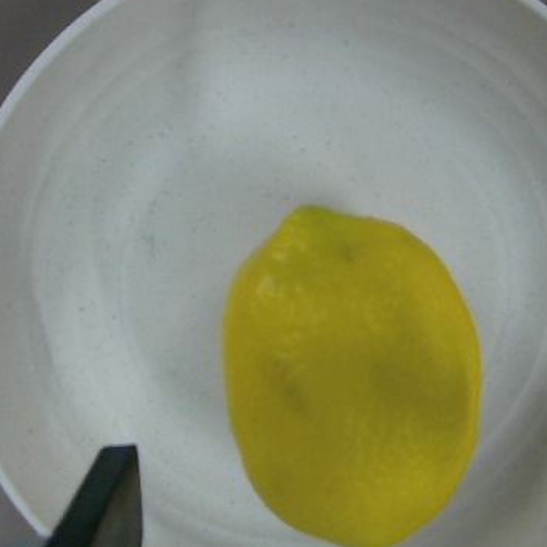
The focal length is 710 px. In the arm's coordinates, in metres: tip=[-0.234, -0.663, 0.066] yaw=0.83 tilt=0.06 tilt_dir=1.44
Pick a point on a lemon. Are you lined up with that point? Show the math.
Lemon: at (352, 357)
Where the gripper would land: (352, 458)
Offset right in the picture ≈ 0.001 m
Offset up in the picture ≈ 0.024 m
Picture right, in the arm's axes = (cos(yaw), sin(yaw)) = (cos(0.83), sin(0.83)) = (0.675, 0.738)
Picture up, in the arm's axes = (-sin(yaw), cos(yaw)) = (-0.738, 0.675)
Move = offset right × picture right + offset up × picture up = 0.001 × (0.675, 0.738) + 0.024 × (-0.738, 0.675) = (-0.017, 0.017) m
Goal = tip + move = (-0.234, -0.663) + (-0.017, 0.017) = (-0.251, -0.646) m
Distance to move = √((-0.017)² + 0.017²) = 0.024 m
Lined up (within 0.02 m)? 0.024 ≥ 0.02, so no
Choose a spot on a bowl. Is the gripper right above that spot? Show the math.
Bowl: at (352, 72)
Where the gripper would land: (352, 458)
Offset right in the picture ≈ 0.008 m
Offset up in the picture ≈ 0.092 m
Picture right, in the arm's axes = (cos(yaw), sin(yaw)) = (cos(0.83), sin(0.83)) = (0.675, 0.738)
Picture up, in the arm's axes = (-sin(yaw), cos(yaw)) = (-0.738, 0.675)
Move = offset right × picture right + offset up × picture up = 0.008 × (0.675, 0.738) + 0.092 × (-0.738, 0.675) = (-0.062, 0.068) m
Goal = tip + move = (-0.234, -0.663) + (-0.062, 0.068) = (-0.296, -0.595) m
Distance to move = √((-0.062)² + 0.068²) = 0.092 m
Lined up (within 0.02 m)? 0.092 ≥ 0.02, so no
